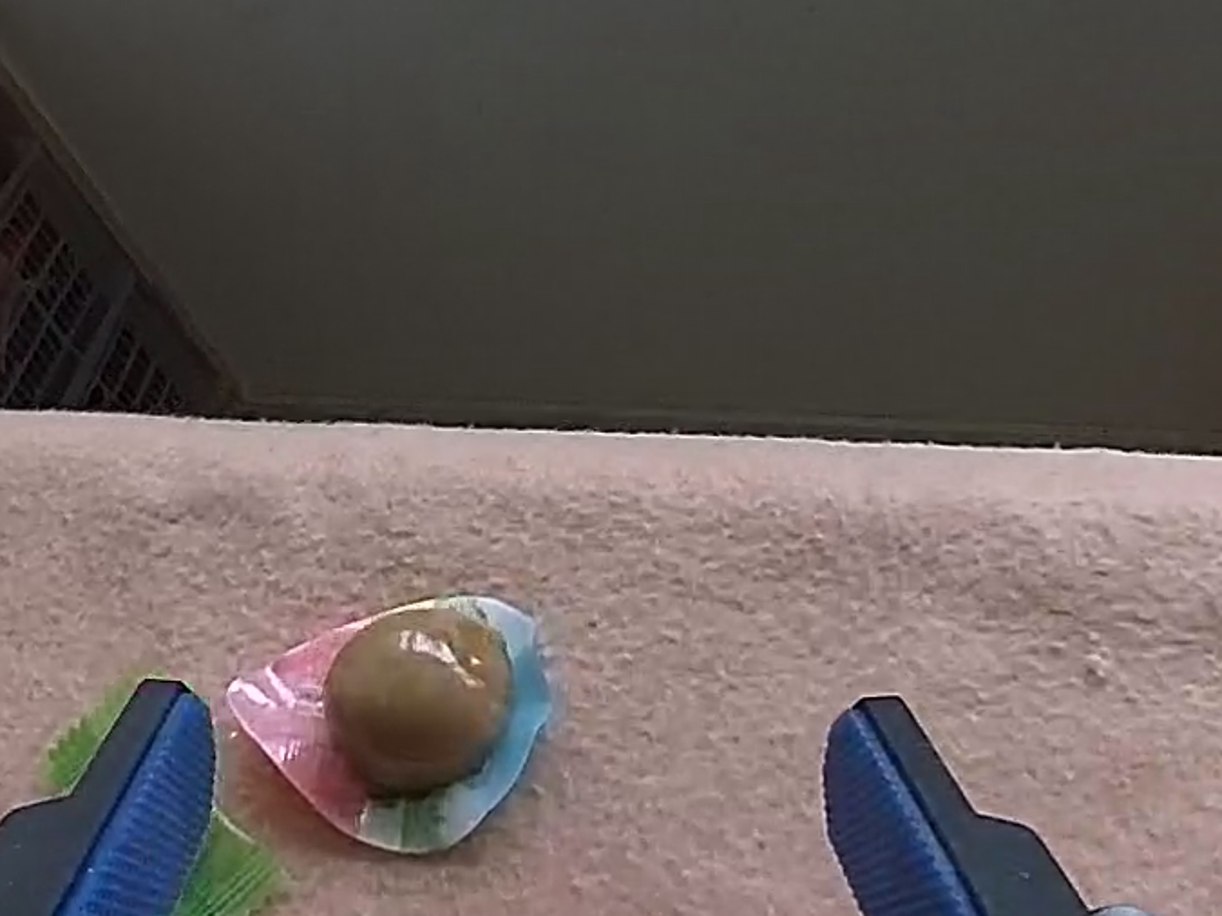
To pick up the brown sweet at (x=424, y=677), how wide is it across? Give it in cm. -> approx. 2.7 cm
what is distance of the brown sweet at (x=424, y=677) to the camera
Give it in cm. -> approx. 15.2 cm
